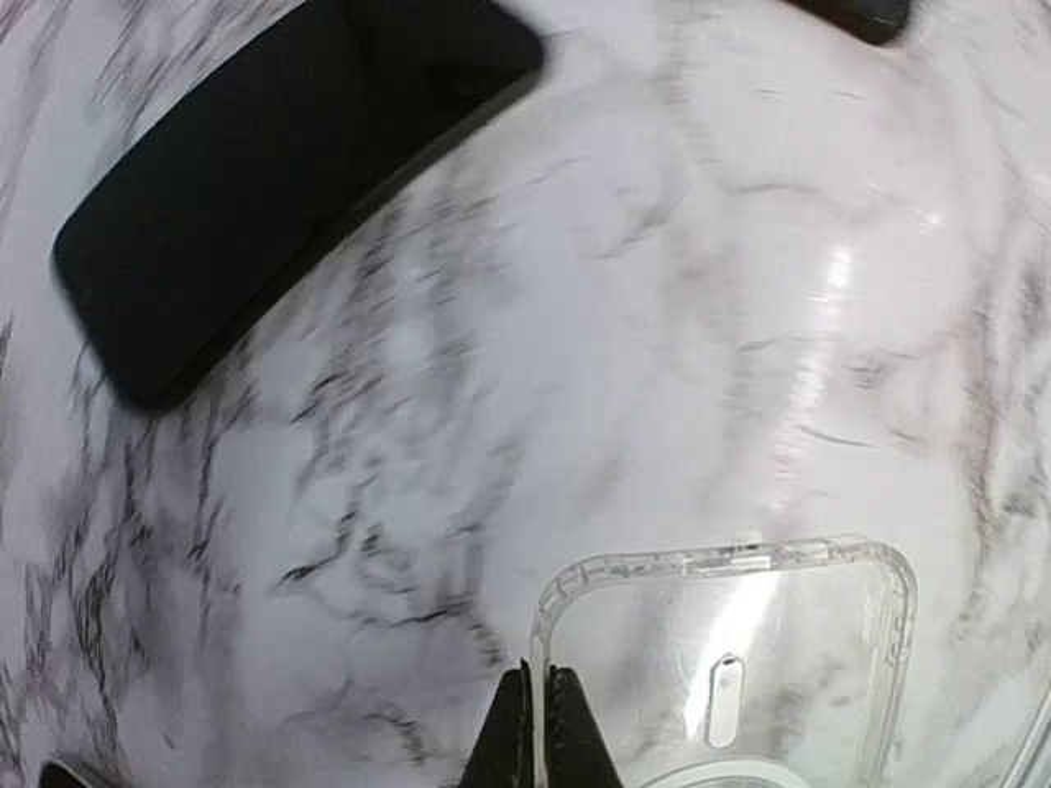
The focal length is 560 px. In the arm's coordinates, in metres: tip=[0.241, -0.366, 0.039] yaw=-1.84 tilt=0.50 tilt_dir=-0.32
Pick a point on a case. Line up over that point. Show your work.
Case: at (739, 657)
Where the gripper would land: (538, 641)
Gap right in the image ≈ 0.050 m
Gap up in the image ≈ -0.009 m
Image right, in the arm's axes = (cos(yaw), sin(yaw)) = (cos(-1.84), sin(-1.84)) = (-0.266, -0.964)
Image up, in the arm's axes = (-sin(yaw), cos(yaw)) = (0.964, -0.266)
Move = gap right · image right + gap up · image up = 0.050 · (-0.266, -0.964) + (-0.009) · (0.964, -0.266) = (-0.022, -0.046) m
Target = tip + move = (0.241, -0.366) + (-0.022, -0.046) = (0.219, -0.412) m
Distance to move = √((-0.022)² + (-0.046)²) = 0.051 m
Lined up before moving (within 0.02 m)? 0.051 ≥ 0.02, so no
